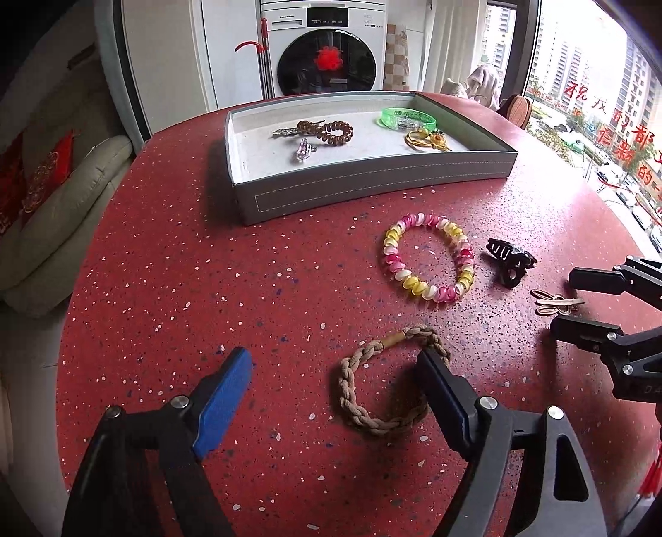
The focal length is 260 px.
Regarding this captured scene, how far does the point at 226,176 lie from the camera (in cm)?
22.2

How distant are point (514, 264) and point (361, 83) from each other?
4.402 feet

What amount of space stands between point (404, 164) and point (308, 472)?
20.7 centimetres

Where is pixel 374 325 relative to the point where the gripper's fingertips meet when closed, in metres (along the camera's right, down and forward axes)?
(0.022, -0.012, 0.003)

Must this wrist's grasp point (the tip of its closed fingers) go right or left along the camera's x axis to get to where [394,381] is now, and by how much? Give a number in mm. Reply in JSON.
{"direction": "right", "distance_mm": 30}

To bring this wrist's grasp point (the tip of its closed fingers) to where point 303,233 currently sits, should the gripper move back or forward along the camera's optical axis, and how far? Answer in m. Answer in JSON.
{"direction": "forward", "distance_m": 0.042}

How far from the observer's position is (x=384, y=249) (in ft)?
0.51

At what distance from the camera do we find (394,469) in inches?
3.59

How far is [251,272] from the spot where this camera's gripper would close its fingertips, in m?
0.07

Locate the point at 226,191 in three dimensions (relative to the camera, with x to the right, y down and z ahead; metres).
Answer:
(-0.096, -0.082, 0.206)

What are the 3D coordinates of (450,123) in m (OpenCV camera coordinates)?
(0.163, -0.222, 0.279)

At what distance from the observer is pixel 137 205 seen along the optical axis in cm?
21.0

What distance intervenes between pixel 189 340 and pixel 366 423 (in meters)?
0.11

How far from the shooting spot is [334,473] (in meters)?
0.09

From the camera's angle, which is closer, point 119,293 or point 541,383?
point 541,383

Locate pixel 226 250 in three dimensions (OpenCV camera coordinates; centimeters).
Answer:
(-7.4, -2.2, 16.5)

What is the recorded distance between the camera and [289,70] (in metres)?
0.87

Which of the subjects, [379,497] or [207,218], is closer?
[379,497]

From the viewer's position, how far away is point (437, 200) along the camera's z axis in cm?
19.5

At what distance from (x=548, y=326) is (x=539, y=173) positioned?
27.2cm

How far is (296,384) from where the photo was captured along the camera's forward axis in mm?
116

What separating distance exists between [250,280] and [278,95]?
4.069 feet

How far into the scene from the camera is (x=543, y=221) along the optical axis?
19.0 centimetres

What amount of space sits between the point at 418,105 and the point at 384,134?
0.14m

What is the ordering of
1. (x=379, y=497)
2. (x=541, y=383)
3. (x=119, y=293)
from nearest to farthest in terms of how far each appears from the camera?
(x=379, y=497)
(x=541, y=383)
(x=119, y=293)

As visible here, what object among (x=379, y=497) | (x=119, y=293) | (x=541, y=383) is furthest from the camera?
(x=119, y=293)

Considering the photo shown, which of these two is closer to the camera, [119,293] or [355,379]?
[355,379]
